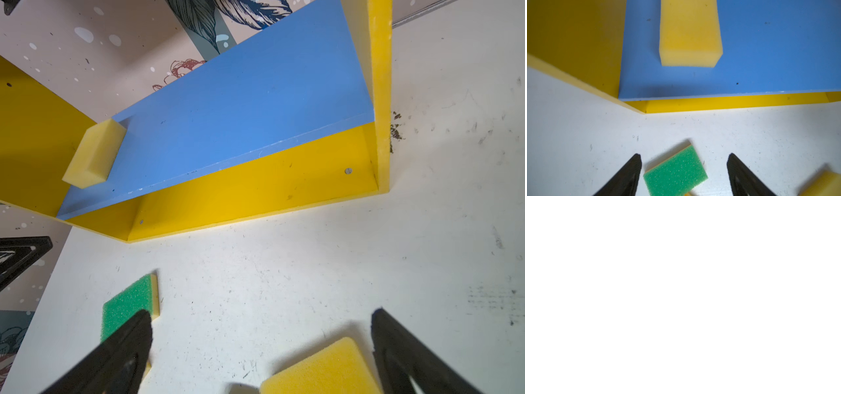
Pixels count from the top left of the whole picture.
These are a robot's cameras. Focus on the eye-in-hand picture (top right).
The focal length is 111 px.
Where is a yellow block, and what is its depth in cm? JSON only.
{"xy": [690, 33], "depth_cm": 12.6}
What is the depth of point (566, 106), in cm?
25.7
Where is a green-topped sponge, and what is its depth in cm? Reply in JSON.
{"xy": [676, 171], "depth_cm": 22.3}
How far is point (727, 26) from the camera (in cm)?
16.8
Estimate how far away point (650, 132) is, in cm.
25.7
